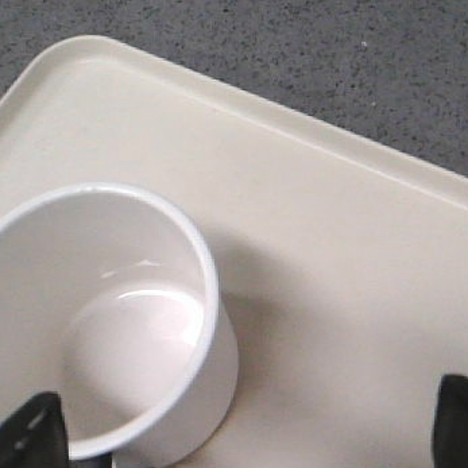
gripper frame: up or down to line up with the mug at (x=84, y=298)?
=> down
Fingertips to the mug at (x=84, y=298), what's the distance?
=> 204 millimeters
